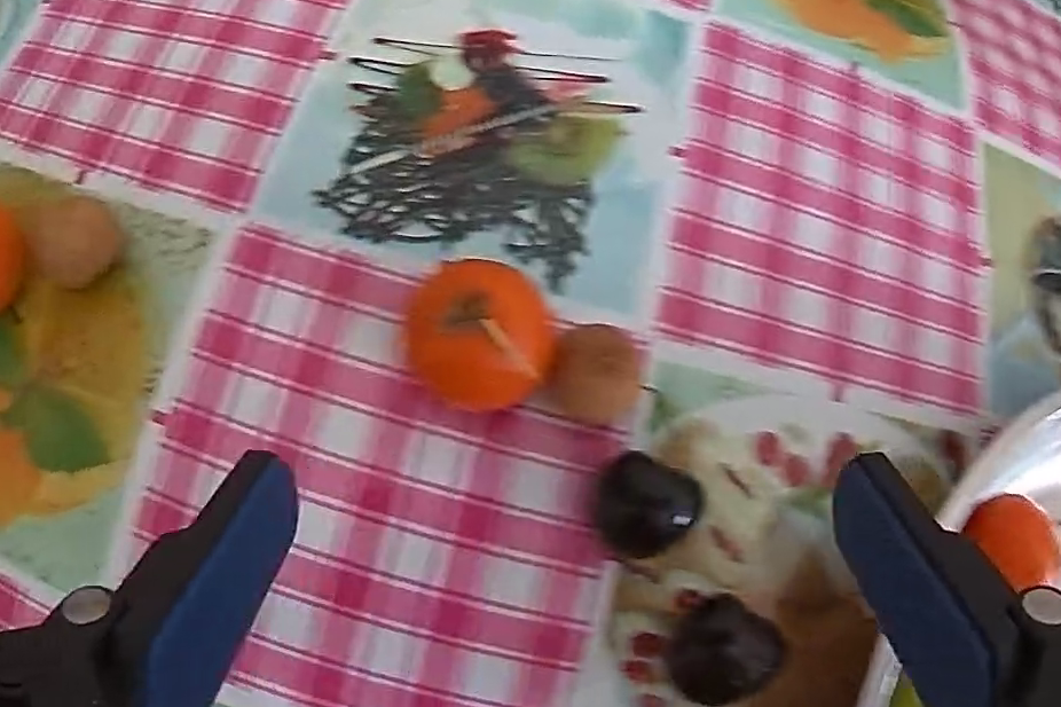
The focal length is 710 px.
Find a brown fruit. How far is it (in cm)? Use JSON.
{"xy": [598, 360], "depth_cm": 17.2}
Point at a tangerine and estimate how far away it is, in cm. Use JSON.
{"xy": [478, 324], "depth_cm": 15.9}
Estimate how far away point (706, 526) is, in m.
0.18
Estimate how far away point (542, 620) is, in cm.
16.6
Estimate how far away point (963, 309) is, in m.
0.22
